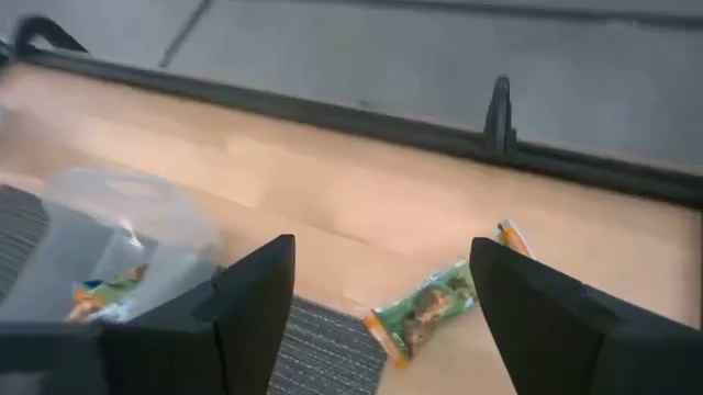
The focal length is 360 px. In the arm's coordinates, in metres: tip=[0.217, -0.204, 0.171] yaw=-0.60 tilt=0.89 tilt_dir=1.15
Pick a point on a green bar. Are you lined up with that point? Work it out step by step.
Green bar: at (432, 307)
Spot straight below the gripper: (416, 337)
Gap right in the image ≈ 0.013 m
Gap up in the image ≈ 0.018 m
Image right, in the arm's axes = (cos(yaw), sin(yaw)) = (cos(-0.60), sin(-0.60)) = (0.825, -0.565)
Image up, in the arm's axes = (-sin(yaw), cos(yaw)) = (0.565, 0.825)
Move = gap right × image right + gap up × image up = 0.013 × (0.825, -0.565) + 0.018 × (0.565, 0.825) = (0.021, 0.008) m
New position = tip + move = (0.217, -0.204) + (0.021, 0.008) = (0.238, -0.196) m
Length of the move = √(0.021² + 0.008²) = 0.022 m
Lined up (within 0.02 m)? 0.022 ≥ 0.02, so no
